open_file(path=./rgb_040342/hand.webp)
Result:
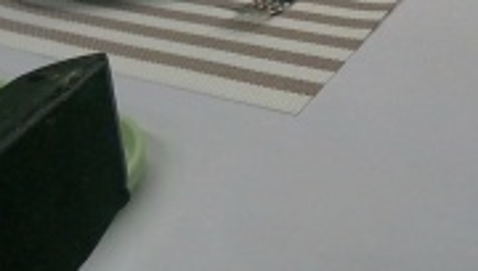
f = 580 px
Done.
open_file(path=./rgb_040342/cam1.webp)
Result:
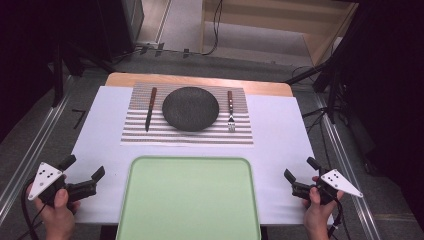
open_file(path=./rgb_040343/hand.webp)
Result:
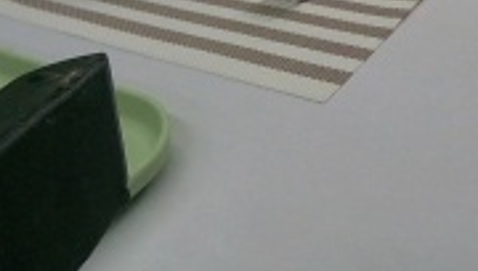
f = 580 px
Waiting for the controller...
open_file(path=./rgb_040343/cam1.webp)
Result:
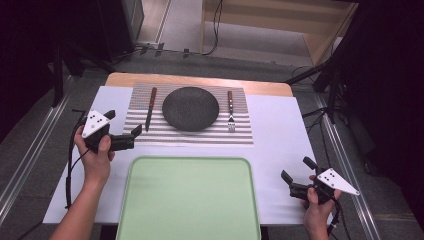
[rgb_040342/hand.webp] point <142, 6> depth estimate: 37.2 cm
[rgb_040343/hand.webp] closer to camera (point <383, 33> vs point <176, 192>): Point <176, 192>
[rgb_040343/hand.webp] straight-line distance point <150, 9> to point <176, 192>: 16.1 cm
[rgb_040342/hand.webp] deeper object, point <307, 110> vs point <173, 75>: Point <173, 75>
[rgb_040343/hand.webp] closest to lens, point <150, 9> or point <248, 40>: Point <248, 40>
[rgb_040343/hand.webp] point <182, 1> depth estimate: 34.8 cm
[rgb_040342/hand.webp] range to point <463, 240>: 17.8 cm
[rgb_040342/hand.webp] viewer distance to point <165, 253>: 20.2 cm
